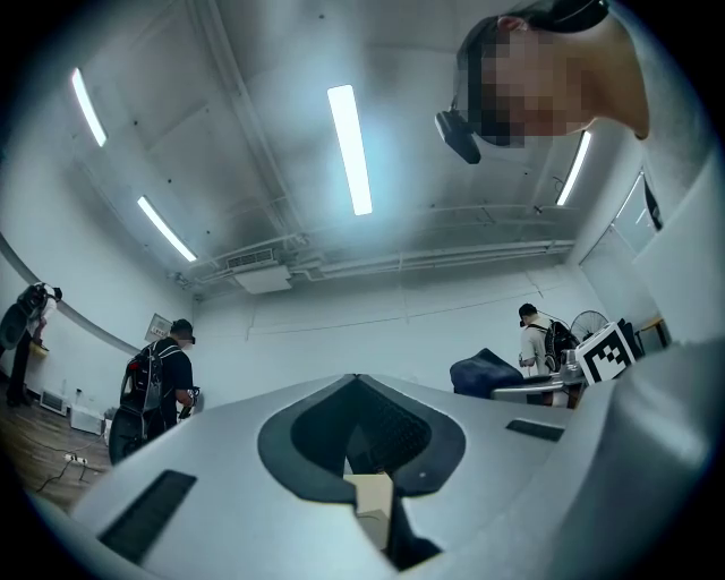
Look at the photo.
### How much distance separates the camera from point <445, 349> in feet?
7 ft or so.

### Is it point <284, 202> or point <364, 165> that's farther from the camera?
Point <284, 202> sits farther back.

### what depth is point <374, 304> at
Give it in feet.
Approximately 8 ft.

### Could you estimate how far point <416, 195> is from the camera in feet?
Point <416, 195> sits about 8 ft away.

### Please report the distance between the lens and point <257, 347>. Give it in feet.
Depth: 8 ft.

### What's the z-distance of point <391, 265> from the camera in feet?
It's roughly 8 ft from the lens.

